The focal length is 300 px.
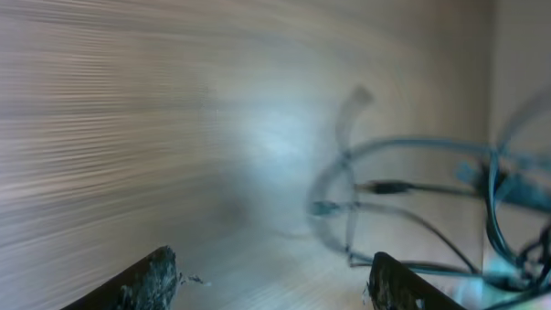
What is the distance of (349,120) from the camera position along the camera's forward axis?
371mm

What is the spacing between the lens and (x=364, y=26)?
0.380 meters

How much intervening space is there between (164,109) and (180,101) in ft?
0.044

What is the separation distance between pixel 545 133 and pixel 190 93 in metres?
0.919

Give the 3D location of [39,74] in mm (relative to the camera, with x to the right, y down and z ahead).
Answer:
(-133, -45, 167)

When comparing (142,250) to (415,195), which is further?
(415,195)

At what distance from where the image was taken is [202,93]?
0.769 ft

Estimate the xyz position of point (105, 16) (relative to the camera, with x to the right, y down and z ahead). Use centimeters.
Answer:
(-10.7, -8.7, 18.7)

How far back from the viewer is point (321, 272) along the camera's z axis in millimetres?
351

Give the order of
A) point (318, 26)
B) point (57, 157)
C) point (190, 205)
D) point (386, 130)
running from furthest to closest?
point (386, 130) > point (318, 26) > point (190, 205) > point (57, 157)

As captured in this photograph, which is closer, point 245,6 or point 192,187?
point 192,187

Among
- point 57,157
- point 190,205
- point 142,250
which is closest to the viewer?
point 57,157

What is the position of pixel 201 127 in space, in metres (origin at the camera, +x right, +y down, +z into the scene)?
(-0.059, -0.022, 0.236)

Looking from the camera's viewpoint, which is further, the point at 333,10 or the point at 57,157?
the point at 333,10

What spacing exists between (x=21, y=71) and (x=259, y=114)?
16.7 centimetres

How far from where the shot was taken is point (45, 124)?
16.9cm

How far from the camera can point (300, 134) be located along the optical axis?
312mm

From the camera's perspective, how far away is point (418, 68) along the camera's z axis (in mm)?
494

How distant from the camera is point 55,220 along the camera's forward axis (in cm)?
17.5

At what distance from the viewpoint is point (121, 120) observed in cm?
19.7

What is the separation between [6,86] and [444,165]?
2.195ft

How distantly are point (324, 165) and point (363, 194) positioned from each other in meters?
0.097

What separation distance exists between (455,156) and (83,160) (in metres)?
0.698
